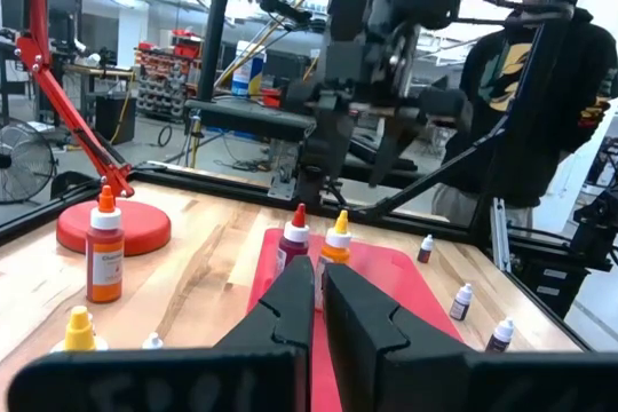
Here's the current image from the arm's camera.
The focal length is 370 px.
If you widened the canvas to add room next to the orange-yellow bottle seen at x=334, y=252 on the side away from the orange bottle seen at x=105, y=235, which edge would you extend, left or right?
right
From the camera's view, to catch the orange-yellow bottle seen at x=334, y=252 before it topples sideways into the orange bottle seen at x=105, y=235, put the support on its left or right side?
left
